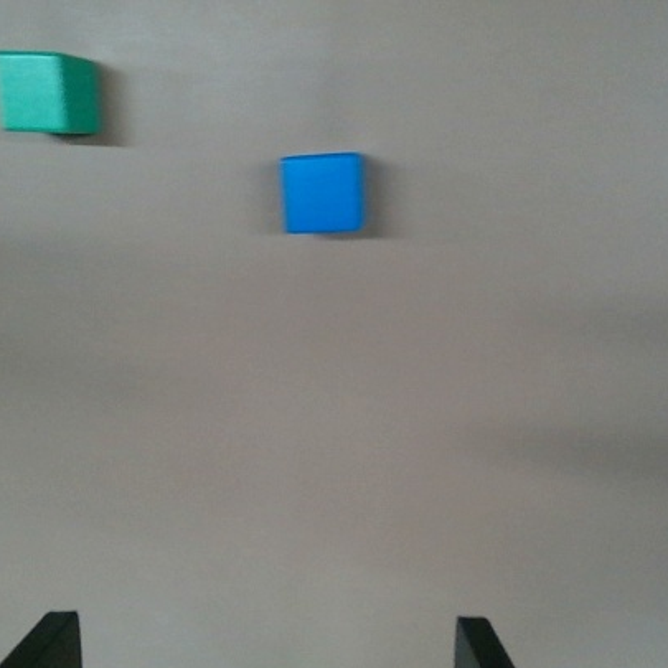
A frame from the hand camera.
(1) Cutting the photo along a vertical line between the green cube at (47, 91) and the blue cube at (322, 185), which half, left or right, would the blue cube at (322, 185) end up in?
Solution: right
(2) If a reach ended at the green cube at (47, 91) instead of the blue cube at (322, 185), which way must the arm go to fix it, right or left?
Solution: right
